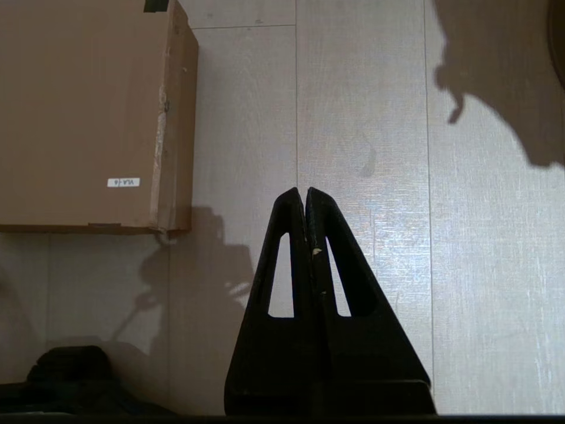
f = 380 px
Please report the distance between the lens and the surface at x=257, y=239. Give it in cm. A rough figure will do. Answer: 59 cm
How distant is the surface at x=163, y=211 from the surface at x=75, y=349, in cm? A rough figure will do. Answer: 28 cm
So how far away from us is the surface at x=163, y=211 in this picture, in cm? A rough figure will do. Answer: 45 cm
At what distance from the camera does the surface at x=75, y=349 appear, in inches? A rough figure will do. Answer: 22 in
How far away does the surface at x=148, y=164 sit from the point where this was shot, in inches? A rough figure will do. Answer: 17 in
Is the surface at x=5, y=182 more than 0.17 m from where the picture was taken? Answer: yes
